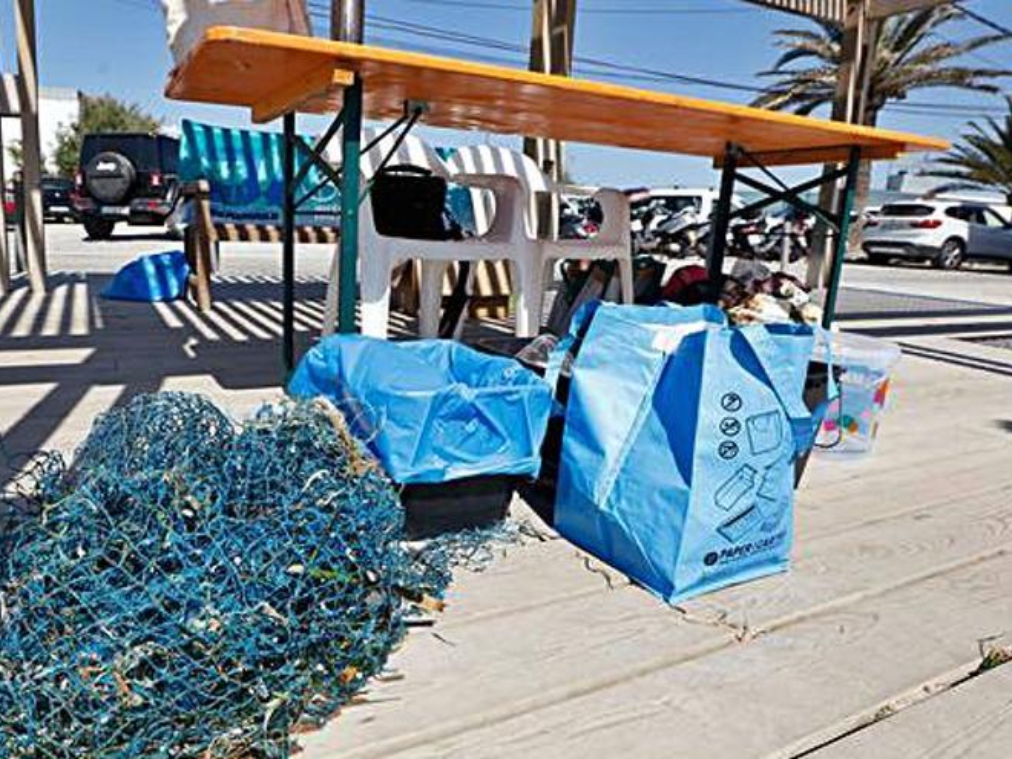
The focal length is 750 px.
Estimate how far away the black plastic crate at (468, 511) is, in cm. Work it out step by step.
Edge pixels: (400, 493), (522, 479)
Actual size ≈ 27.9 cm
Apparent size = √((522 - 400)² + (493 - 479)²) = 123 px
Depth = focal length · actual size / apparent size = 750 · 27.9 / 123 = 170.1 cm
